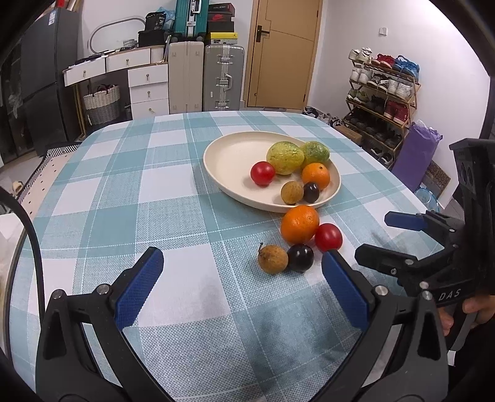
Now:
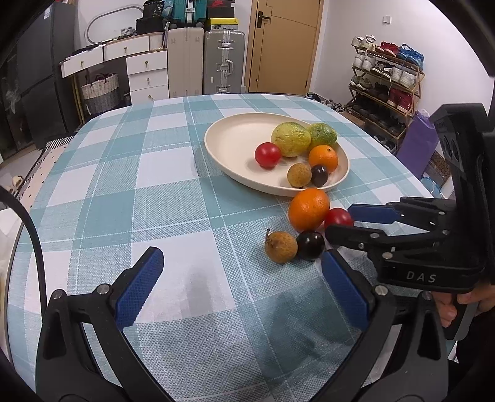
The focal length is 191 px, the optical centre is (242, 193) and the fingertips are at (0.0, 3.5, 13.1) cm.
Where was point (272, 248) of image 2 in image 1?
[264, 260]
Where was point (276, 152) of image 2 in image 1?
[270, 170]
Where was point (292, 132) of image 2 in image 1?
[286, 151]
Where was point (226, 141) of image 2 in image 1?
[223, 159]
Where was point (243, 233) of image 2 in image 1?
[238, 247]
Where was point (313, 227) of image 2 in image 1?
[303, 241]
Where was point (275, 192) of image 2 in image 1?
[268, 208]
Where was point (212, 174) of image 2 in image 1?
[210, 191]
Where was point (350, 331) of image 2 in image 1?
[340, 336]
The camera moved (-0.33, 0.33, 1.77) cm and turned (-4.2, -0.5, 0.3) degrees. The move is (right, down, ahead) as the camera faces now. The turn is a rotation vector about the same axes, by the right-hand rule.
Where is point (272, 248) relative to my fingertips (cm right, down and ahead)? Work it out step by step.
Match in image 1: (264, 260)
Lens distortion: small
Without the rotation = (264, 260) rotated by (4.2, 0.5, -0.3) degrees = (265, 245)
Disparity in x = 265 − 272 = -7 px, too small to triangulate
Depth by eye ≈ 16.1 cm
Right of the camera ≈ 2.6 cm
Down from the camera ≈ 4.8 cm
From the fingertips = (right, down, depth) − fingertips = (2.6, 4.8, 16.1) − (0.0, 3.5, 13.1) = (2.6, 1.3, 3.0) cm
Is that point where the fingertips would close? no
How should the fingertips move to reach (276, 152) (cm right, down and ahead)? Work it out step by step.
Match in image 1: (270, 170)
Lens distortion: small
Without the rotation = (270, 170) rotated by (4.2, 0.5, -0.3) degrees = (272, 155)
Disparity in x = 272 − 276 = -4 px, too small to triangulate
Depth by eye ≈ 25.8 cm
Right of the camera ≈ 4.7 cm
Down from the camera ≈ -5.7 cm
From the fingertips = (right, down, depth) − fingertips = (4.7, -5.7, 25.8) − (0.0, 3.5, 13.1) = (4.7, -9.2, 12.7) cm
Is that point where the fingertips would close? no
